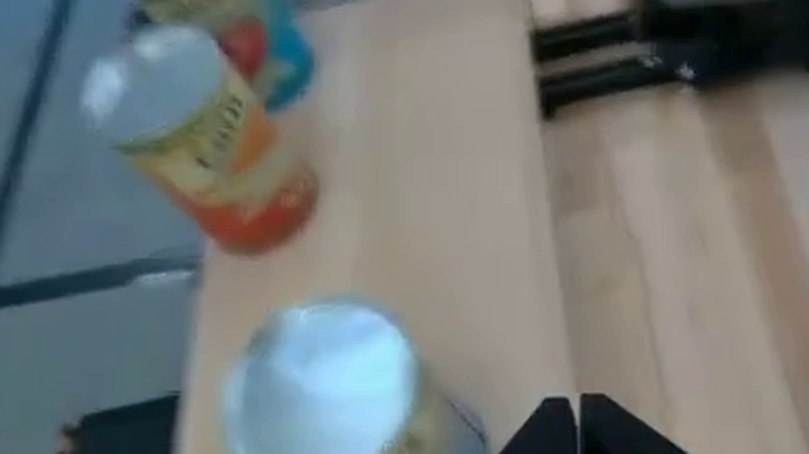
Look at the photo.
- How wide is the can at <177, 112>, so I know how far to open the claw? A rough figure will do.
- 6cm
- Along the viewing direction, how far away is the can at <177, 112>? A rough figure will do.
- 28cm
